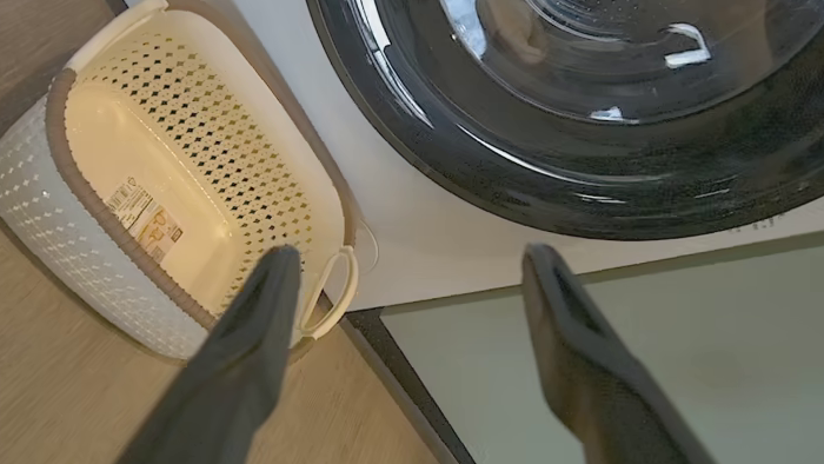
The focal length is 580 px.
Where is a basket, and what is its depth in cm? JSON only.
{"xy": [159, 174], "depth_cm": 58.5}
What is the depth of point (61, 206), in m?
0.387
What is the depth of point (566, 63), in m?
0.489
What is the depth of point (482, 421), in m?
0.788
